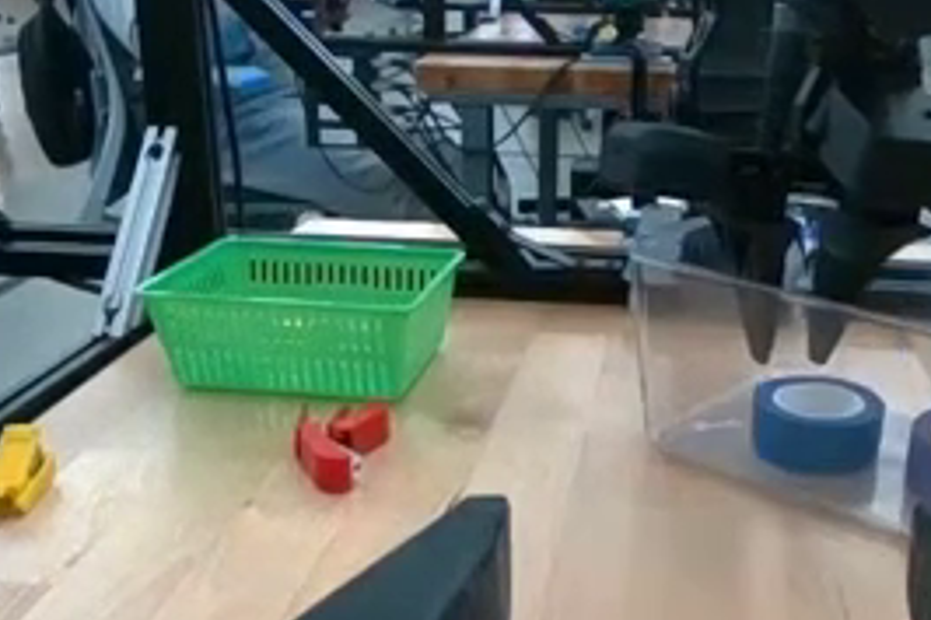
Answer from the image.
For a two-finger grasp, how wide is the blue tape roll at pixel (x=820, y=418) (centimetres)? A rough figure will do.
roughly 6 cm

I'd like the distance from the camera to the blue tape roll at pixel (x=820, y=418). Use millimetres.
roughly 487 mm

